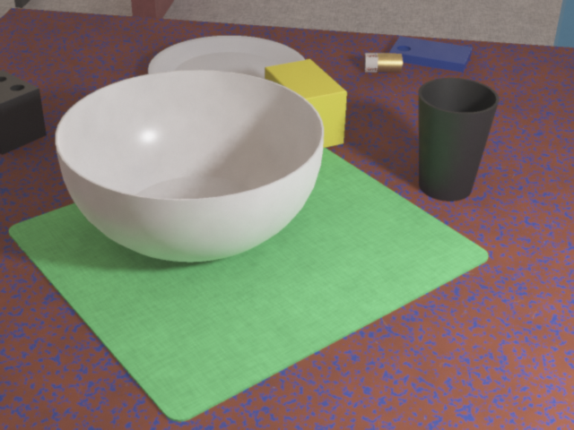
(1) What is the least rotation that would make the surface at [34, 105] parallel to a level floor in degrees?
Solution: 90
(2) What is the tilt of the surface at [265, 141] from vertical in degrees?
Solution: 30
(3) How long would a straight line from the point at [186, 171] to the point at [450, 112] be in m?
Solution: 0.293
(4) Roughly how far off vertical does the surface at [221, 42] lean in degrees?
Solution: 66
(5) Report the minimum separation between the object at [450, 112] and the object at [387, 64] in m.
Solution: 0.250
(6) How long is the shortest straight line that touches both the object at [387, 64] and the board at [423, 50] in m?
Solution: 0.019
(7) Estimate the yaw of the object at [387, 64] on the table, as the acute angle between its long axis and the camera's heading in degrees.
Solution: 88
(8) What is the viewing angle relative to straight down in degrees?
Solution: 56
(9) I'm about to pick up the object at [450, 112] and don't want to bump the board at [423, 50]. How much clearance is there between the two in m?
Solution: 0.271
